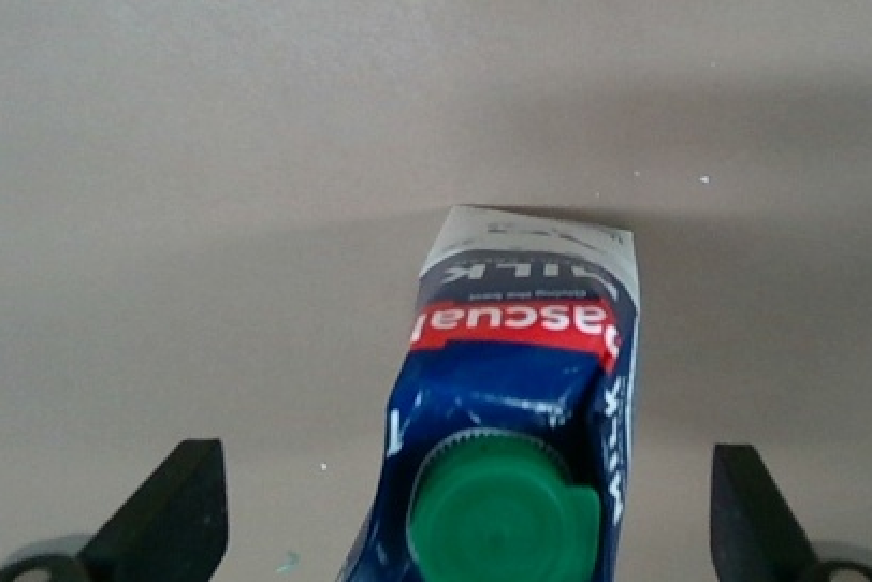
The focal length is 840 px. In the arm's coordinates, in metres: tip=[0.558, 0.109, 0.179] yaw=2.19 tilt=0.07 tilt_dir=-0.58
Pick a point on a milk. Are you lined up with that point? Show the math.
Milk: at (501, 501)
Going straight down, the gripper lands at: (467, 493)
Gap right in the image ≈ 0.008 m
Gap up in the image ≈ 0.006 m
Image right, in the arm's axes = (cos(yaw), sin(yaw)) = (cos(2.19), sin(2.19)) = (-0.580, 0.814)
Image up, in the arm's axes = (-sin(yaw), cos(yaw)) = (-0.814, -0.580)
Move = gap right × image right + gap up × image up = 0.008 × (-0.580, 0.814) + 0.006 × (-0.814, -0.580) = (-0.010, 0.003) m
New position = tip + move = (0.558, 0.109) + (-0.010, 0.003) = (0.548, 0.112) m
Length of the move = √((-0.010)² + 0.003²) = 0.010 m
Lined up (within 0.02 m)? 0.010 < 0.02, so yes
